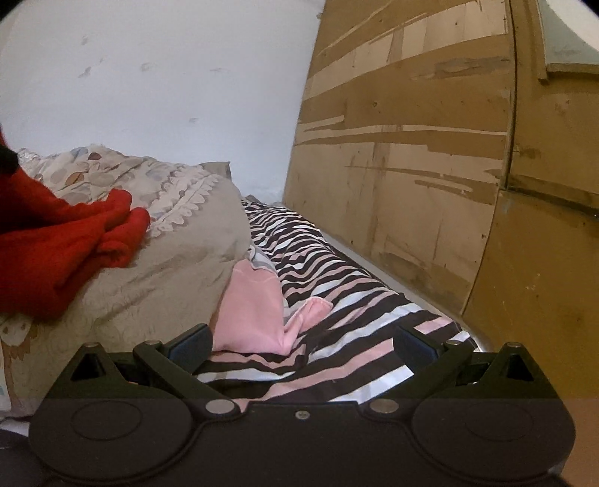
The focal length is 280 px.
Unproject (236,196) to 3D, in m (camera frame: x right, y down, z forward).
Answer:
(-0.178, -0.165, 0.723)

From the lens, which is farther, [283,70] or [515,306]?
[283,70]

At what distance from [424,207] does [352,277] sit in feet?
1.136

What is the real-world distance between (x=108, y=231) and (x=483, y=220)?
562mm

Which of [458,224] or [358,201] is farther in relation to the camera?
[358,201]

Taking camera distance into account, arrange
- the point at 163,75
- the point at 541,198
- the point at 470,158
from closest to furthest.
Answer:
the point at 541,198 → the point at 470,158 → the point at 163,75

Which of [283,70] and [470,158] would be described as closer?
[470,158]

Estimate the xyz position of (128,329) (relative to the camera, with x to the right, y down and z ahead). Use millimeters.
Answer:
(-122, 49, 164)

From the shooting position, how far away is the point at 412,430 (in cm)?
4.7

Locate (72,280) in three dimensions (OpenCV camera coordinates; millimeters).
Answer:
(-176, 16, 159)

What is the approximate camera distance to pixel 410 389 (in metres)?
0.061

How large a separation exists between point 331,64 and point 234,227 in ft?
3.542

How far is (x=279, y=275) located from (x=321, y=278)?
74 mm

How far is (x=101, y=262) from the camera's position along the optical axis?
0.668 ft

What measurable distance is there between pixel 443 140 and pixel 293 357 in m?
0.550

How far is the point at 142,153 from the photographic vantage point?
130.6 cm

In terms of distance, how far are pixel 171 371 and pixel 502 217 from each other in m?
0.513

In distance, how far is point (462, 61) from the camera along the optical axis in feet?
1.431

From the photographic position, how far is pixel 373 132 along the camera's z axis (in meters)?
0.786

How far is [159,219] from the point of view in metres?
0.435

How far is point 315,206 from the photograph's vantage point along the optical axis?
1176 millimetres

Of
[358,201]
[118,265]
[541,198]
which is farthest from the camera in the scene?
[358,201]

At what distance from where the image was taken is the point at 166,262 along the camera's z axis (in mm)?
281
